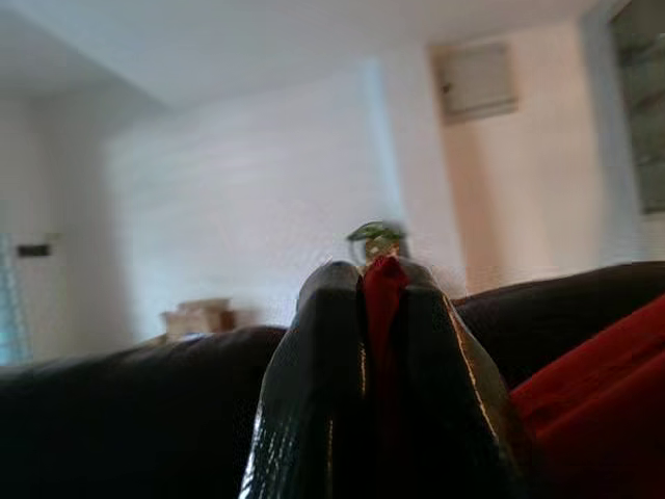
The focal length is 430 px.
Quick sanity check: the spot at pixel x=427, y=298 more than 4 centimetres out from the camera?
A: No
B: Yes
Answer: B
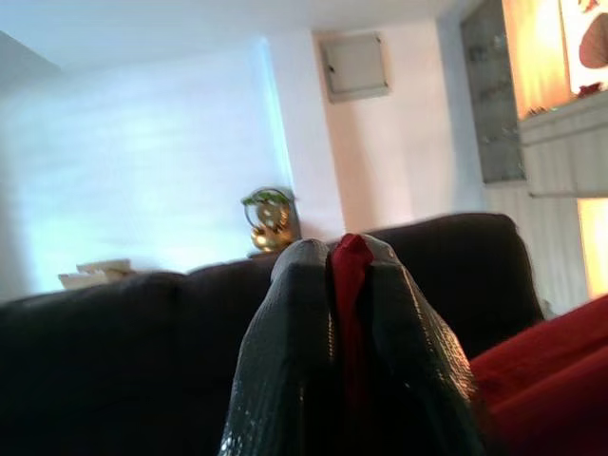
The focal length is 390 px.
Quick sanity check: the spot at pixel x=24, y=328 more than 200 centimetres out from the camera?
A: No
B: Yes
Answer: A
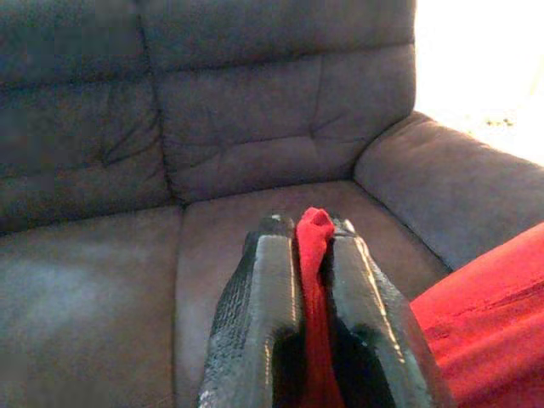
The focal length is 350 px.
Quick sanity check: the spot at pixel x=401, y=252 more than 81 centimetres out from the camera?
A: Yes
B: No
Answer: B
